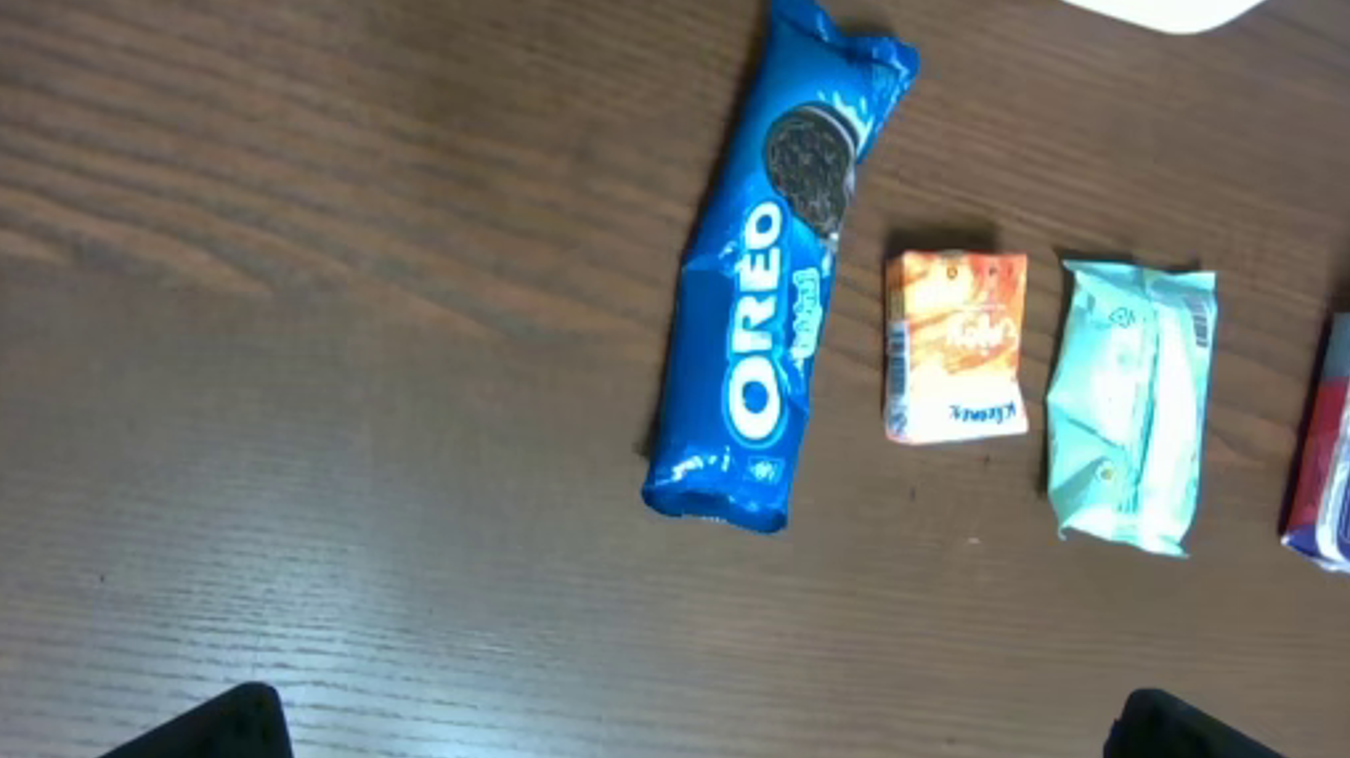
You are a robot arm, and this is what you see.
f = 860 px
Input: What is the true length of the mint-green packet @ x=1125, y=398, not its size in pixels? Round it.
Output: End to end, the mint-green packet @ x=1125, y=398 spans about 12 centimetres.
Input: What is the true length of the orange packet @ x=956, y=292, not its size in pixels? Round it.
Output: The length of the orange packet @ x=956, y=292 is about 7 centimetres.
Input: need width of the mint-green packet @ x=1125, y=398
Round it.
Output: In reality, the mint-green packet @ x=1125, y=398 is 7 centimetres wide.
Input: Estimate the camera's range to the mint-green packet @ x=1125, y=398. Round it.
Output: By my estimate, the mint-green packet @ x=1125, y=398 is 36 centimetres from the camera.
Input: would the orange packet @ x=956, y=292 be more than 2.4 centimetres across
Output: Yes
